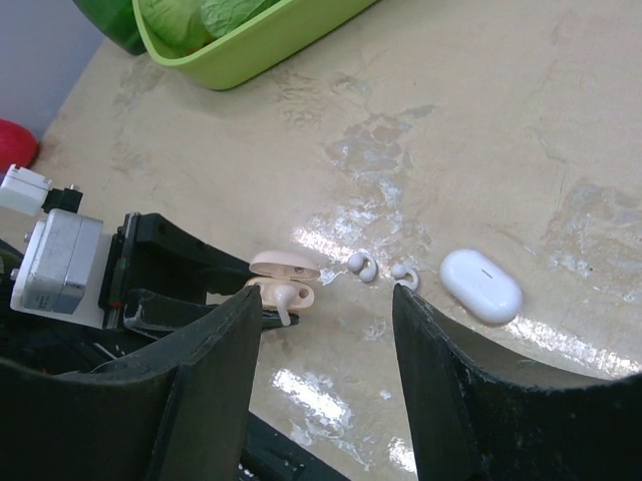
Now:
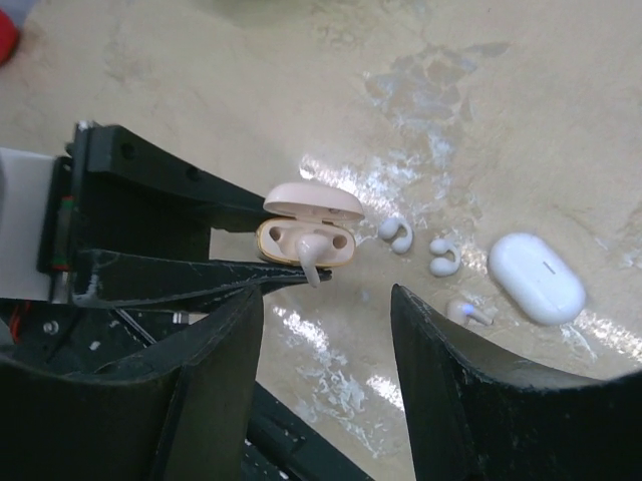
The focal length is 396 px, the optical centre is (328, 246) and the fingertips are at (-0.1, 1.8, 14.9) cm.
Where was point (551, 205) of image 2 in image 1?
[485, 225]
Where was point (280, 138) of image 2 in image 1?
[260, 201]
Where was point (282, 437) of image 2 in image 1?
[283, 468]
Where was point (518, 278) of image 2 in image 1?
[463, 286]
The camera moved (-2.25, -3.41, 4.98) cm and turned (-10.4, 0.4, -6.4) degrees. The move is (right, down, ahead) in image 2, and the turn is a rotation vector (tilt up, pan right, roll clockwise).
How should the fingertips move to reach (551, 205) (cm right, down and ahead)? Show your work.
Same point in image 1: (485, 225)
Lens distortion: small
Corrected for the turn = (485, 225) rotated by (10.4, -0.4, 6.4) degrees = (491, 170)
Disparity in x = 491 - 551 = -60 px
Pixels from centre = 491 - 328 = 163 px
Depth = (focal length * move right - pixels from centre * move ahead) / disparity = (396 * (-2.25) - 163 * 4.98) / (-60) = (-891 - 811.74) / (-60) = -1702.74 / (-60) = 28.4 cm
Right of the camera: about 16.2 cm
Down from the camera: about -2.9 cm
From the fingertips = (right, down, depth) - fingertips = (16.2, -2.9, 28.4) - (-0.1, 1.8, 14.9) = (16.3, -4.7, 13.5) cm
If I closed now, would that point be between the fingertips? no
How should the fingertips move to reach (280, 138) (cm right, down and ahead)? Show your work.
Same point in image 1: (260, 201)
Lens distortion: small
Corrected for the turn = (260, 201) rotated by (10.4, -0.4, 6.4) degrees = (264, 118)
Disparity in y = 118 - 138 = -20 px
Pixels from centre = 118 - 246 = -128 px
Depth = (focal length * move down - pixels from centre * move ahead) / disparity = (396 * (-3.41) - (-128) * 4.98) / (-20) = (-1350.36 - (-637.44)) / (-20) = -712.92 / (-20) = 35.6 cm
Right of the camera = (x - centre x) * depth / focal length = (280 - 328) * 35.6 / 396 = -4.3 cm
Down from the camera = (y - centre y) * depth / focal length = (138 - 246) * 35.6 / 396 = -9.7 cm
From the fingertips = (right, down, depth) - fingertips = (-4.3, -9.7, 35.6) - (-0.1, 1.8, 14.9) = (-4.2, -11.5, 20.7) cm
If I closed now, would that point be between the fingertips? no
